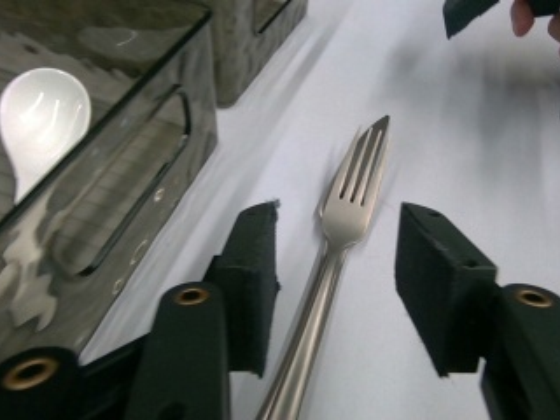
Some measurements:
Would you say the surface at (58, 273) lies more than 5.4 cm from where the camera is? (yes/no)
Yes.
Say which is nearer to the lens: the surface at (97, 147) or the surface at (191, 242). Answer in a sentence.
Depth-wise, of the surface at (97, 147) and the surface at (191, 242), the nearer is the surface at (97, 147).
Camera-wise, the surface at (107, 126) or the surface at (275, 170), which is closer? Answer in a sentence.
Out of the surface at (107, 126) and the surface at (275, 170), closest to the camera is the surface at (107, 126).
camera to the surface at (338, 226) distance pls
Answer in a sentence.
The surface at (338, 226) lies at roughly 18.6 cm from the camera.
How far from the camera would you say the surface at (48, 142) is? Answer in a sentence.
Seen from the camera, the surface at (48, 142) lies at a depth of 20.1 cm.
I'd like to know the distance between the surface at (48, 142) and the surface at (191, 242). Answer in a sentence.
The distance from the surface at (48, 142) to the surface at (191, 242) is 9.2 cm.
